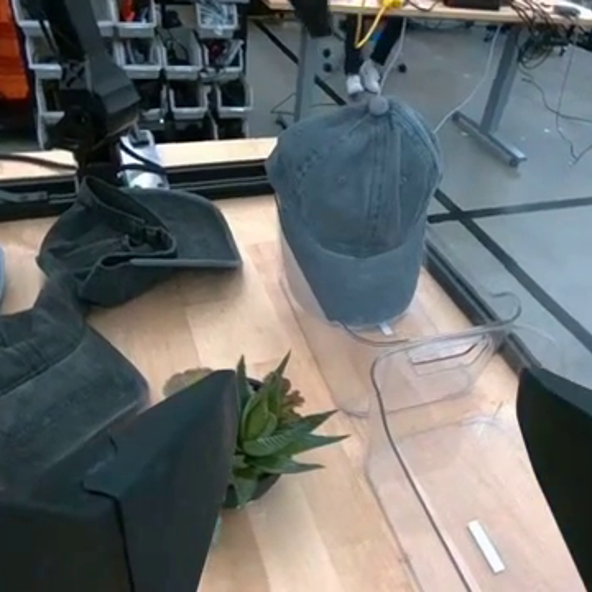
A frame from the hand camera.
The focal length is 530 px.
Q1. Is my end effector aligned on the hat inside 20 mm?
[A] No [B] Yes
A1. [A] No

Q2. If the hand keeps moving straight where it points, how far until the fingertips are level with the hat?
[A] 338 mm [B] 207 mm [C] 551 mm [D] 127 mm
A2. [A] 338 mm

